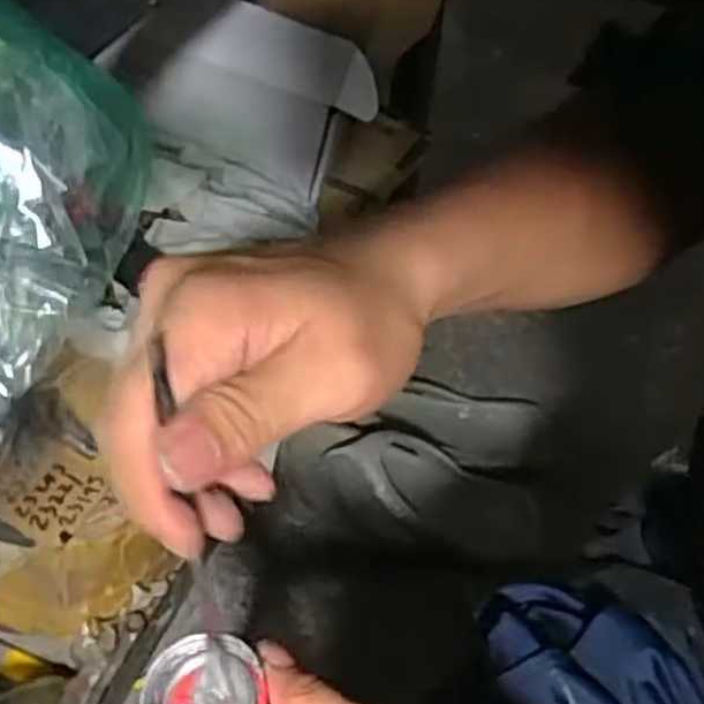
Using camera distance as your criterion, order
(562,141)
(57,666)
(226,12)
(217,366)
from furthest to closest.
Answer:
1. (562,141)
2. (57,666)
3. (226,12)
4. (217,366)

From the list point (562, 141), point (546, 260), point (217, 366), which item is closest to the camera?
point (217, 366)

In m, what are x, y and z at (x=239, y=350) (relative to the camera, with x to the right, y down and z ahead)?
(-0.032, 0.000, 0.250)

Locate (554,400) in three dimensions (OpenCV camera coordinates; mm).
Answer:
(243, 59, 1081)

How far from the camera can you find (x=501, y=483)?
3.202 ft

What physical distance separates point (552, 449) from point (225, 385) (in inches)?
33.58

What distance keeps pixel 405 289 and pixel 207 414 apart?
89 mm

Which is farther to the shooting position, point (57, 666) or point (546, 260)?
point (57, 666)

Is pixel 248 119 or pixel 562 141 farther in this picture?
pixel 562 141

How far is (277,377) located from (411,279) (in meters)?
0.075

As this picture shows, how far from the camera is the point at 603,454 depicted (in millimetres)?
1064

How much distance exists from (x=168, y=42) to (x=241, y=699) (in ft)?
1.698

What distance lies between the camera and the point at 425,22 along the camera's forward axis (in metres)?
0.752

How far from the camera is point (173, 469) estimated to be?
229 mm

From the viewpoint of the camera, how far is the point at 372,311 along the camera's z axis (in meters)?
0.277

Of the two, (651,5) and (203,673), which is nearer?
(203,673)

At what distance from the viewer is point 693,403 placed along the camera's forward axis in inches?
43.66

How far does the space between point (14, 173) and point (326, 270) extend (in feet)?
0.311

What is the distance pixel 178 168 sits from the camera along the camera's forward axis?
2.295 feet

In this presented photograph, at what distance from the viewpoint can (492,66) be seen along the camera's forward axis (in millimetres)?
1727

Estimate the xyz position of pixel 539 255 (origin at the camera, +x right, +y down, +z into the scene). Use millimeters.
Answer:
(77, -39, 372)

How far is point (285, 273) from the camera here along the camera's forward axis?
0.873 ft

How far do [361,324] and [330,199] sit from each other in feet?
1.780
